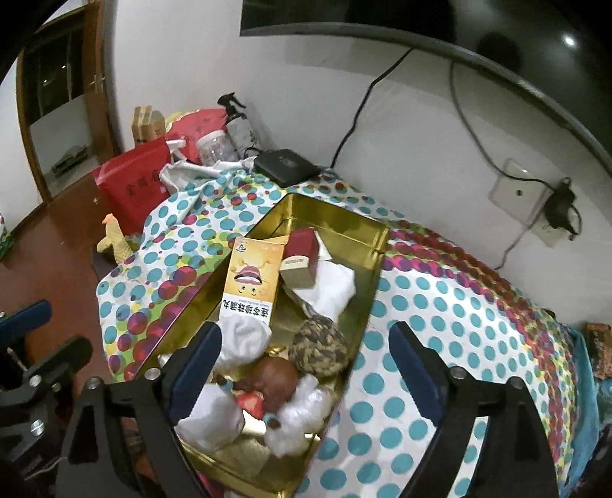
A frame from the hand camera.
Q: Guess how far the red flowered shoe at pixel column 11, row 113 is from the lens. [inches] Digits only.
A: can't see any red flowered shoe
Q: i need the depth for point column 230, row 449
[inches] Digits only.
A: 5.9
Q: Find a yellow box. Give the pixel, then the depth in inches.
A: column 251, row 279, 8.5 inches
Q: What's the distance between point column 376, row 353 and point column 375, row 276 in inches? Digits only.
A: 3.5
